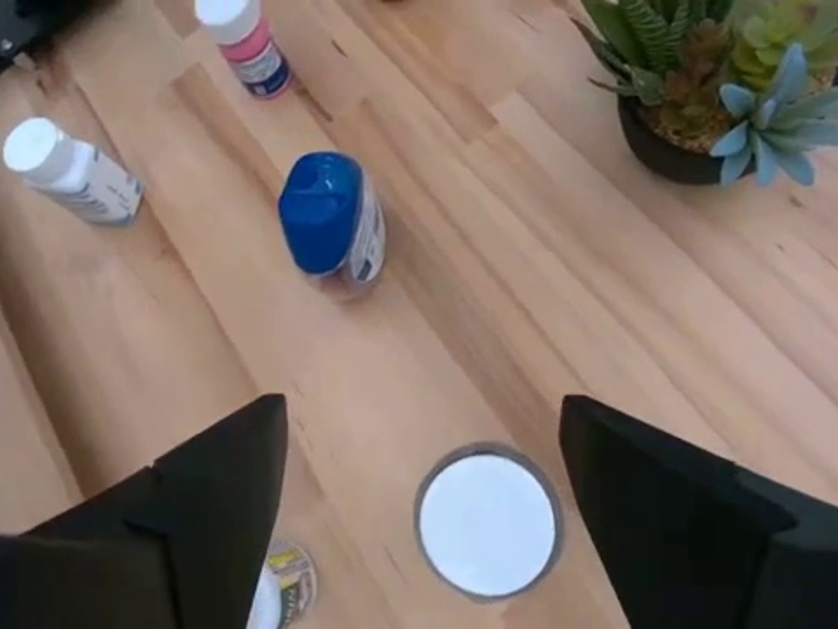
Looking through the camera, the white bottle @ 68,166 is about 36.8 cm away.
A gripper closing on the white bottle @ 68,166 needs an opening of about 4.6 cm.
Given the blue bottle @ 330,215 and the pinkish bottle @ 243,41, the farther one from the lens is the pinkish bottle.
